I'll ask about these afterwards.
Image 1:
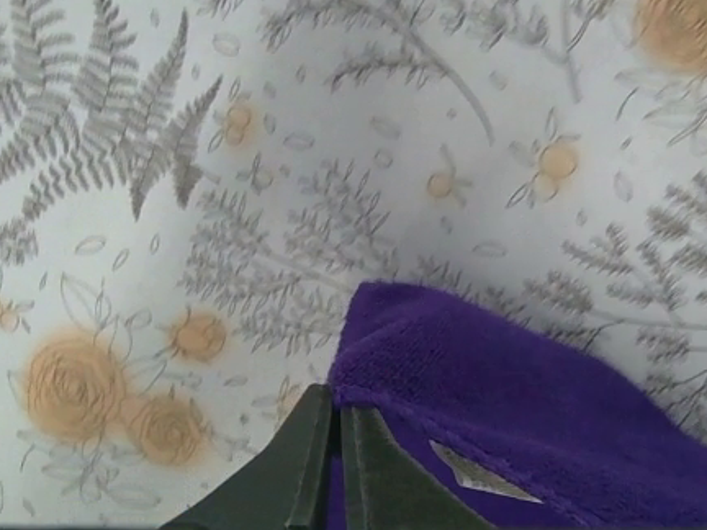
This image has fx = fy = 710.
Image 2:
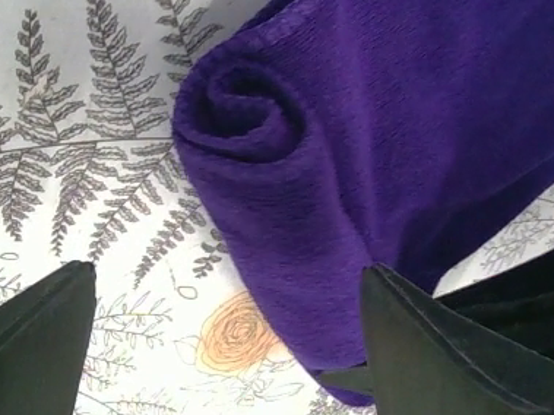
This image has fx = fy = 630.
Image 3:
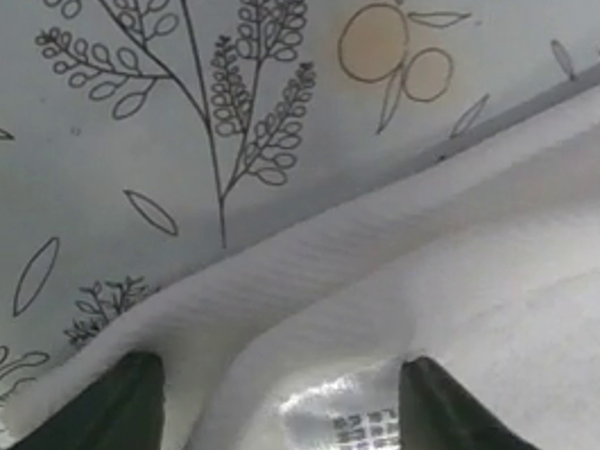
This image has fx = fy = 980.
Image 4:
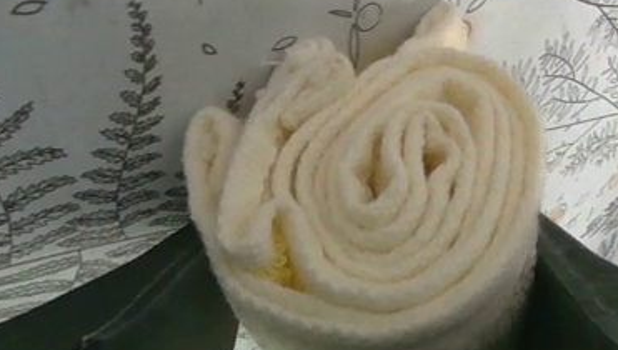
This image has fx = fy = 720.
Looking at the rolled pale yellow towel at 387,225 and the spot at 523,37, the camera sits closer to the rolled pale yellow towel at 387,225.
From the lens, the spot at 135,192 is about 13 cm away.
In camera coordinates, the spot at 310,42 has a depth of 13 cm.
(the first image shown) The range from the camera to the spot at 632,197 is 25 cm.
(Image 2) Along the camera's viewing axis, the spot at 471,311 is 22 cm out.
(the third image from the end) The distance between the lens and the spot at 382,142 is 21 cm.
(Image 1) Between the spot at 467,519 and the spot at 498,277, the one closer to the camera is the spot at 467,519.
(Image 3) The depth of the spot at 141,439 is 14 cm.
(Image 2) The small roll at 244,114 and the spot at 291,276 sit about 6 cm from each other.
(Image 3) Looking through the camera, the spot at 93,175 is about 13 cm away.
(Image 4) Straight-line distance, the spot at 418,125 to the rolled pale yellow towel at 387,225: 2 cm.
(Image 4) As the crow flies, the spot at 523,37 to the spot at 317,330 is 11 cm.
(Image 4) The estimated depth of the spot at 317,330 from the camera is 11 cm.
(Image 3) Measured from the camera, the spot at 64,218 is 13 cm away.
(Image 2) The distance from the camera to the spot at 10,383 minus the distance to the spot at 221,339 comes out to -14 cm.
